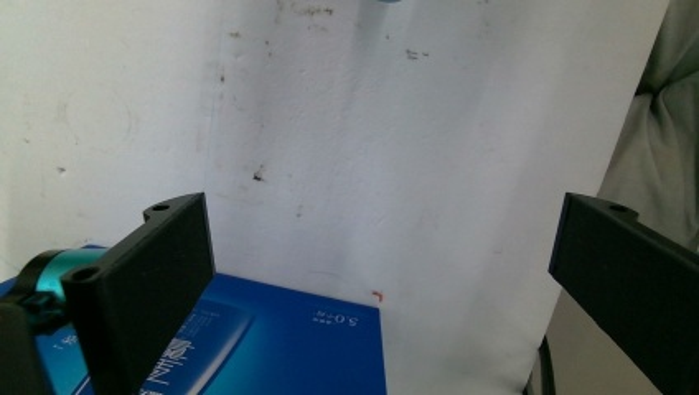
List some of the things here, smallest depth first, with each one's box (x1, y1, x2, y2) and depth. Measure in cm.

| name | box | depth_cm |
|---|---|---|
| blue box | [36, 275, 386, 395] | 22.4 |
| gray fabric | [598, 0, 699, 249] | 37.5 |

